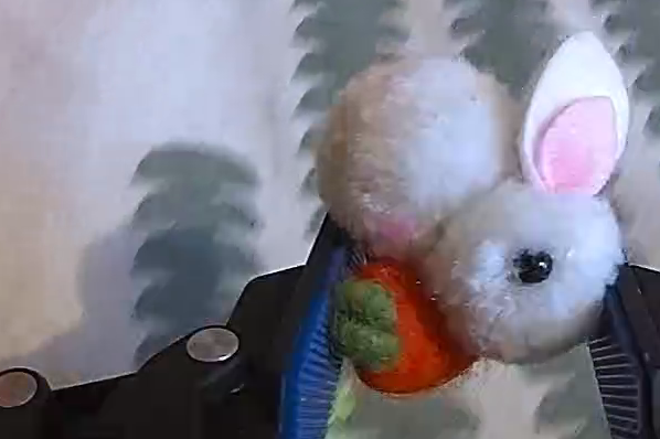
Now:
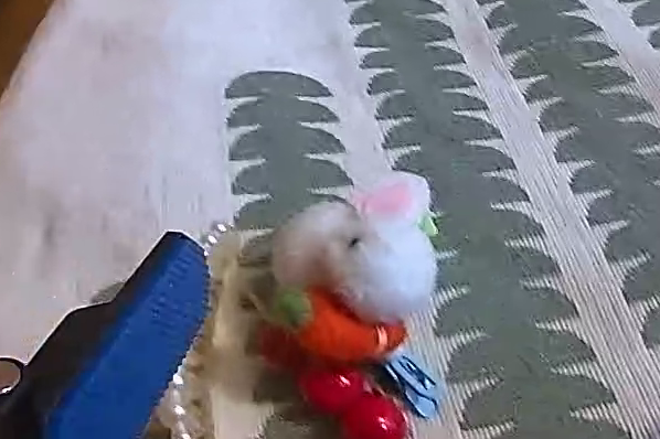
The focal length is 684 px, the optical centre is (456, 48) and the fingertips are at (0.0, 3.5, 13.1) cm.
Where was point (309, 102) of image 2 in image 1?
[231, 196]
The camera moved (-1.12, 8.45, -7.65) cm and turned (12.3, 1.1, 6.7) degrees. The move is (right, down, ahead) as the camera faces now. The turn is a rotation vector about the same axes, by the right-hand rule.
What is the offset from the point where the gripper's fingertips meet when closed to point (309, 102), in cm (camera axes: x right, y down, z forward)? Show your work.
In image 1: (231, 196)
Lens distortion: large, but it has little effect on this depth
Without the rotation = (231, 196) rotated by (-12.3, -1.1, -6.7) degrees = (227, 390)
Disparity in y = 390 − 102 = 288 px
Pixels from centre = 390 − 48 = 342 px
Depth = (focal length × move down − pixels from centre × move ahead) / disparity = (684 × 8.45 − 342 × (-7.65)) / 288 = (5779.8 − (-2616.3)) / 288 = 8396.1 / 288 = 29.2 cm
Right of the camera = (x − centre x) × depth / focal length = (309 − 456) × 29.2 / 684 = -6.3 cm
Down from the camera = (y − centre y) × depth / focal length = (102 − 48) × 29.2 / 684 = 2.3 cm
Offset = (right, down, depth) − fingertips = (-6.3, 2.3, 29.2) − (0.0, 3.5, 13.1) = (-6.3, -1.2, 16.1) cm
Between the fingers? no
